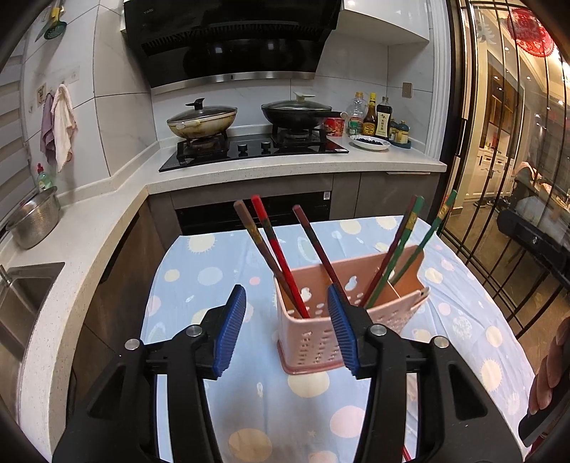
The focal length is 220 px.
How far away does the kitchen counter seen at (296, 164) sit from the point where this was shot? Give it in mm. Approximately 714 mm.
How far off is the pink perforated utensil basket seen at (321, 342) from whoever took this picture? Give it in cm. 19.2 cm.
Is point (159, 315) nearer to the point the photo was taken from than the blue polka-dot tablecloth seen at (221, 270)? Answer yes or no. Yes.
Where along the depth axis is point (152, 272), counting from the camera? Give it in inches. Close to 24.9 in.
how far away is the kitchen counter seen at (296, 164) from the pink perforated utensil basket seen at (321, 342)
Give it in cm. They're about 61.9 cm apart.
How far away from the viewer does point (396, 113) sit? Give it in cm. The depth is 110.2 cm.
